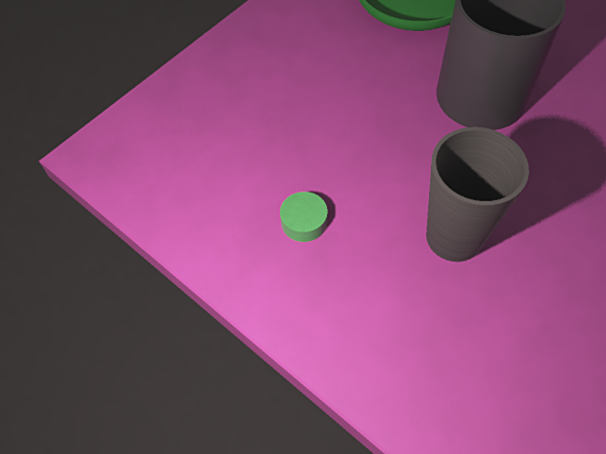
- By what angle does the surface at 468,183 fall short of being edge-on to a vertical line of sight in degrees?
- 6°
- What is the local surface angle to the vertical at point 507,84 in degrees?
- 0°
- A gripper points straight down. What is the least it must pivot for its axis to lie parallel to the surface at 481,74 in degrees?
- 0°
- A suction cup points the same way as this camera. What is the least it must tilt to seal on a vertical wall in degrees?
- 60°
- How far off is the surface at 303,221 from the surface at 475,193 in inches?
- 5.4 inches
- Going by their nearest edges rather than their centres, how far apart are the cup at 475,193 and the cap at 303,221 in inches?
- 3.2 inches
